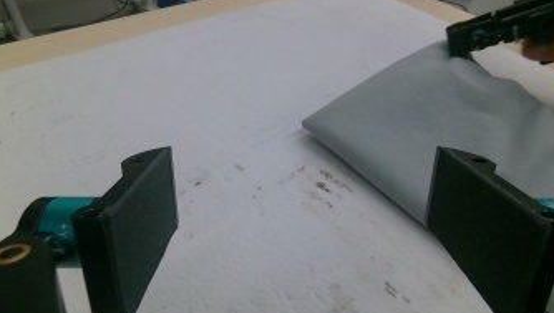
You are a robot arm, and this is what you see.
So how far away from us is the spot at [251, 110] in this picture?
31.1 cm

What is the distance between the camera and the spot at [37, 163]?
24.3 cm

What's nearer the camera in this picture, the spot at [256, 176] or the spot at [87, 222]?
the spot at [87, 222]

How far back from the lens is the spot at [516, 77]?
40.6 cm

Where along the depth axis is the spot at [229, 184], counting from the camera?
24.8 cm

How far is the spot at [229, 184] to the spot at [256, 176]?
2.0 cm

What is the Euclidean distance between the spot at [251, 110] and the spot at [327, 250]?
14.4 cm

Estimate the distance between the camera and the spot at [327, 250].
21.9 cm

